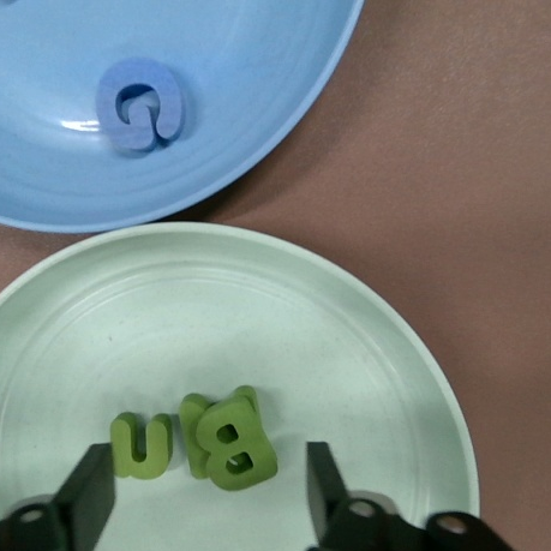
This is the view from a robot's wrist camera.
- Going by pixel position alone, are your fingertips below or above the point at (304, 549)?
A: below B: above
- B
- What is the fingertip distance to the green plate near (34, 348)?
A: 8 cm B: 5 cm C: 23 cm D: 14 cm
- A
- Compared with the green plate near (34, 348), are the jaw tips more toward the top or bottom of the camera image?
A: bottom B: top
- A
